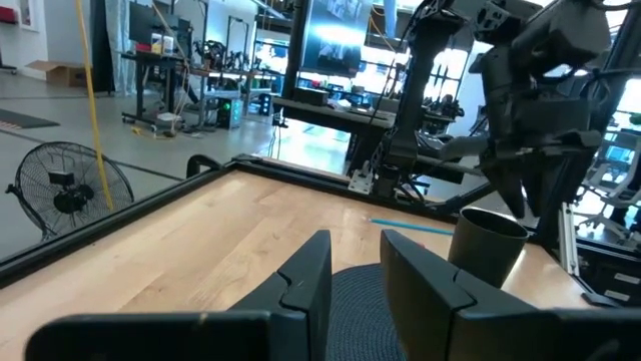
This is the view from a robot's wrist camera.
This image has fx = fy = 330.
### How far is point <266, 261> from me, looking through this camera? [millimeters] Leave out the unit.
465

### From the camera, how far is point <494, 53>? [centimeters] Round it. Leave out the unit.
38

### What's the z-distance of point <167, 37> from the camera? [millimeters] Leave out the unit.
3831

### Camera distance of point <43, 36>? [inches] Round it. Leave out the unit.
193

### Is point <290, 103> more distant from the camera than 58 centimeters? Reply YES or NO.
YES

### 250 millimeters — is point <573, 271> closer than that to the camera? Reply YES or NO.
NO

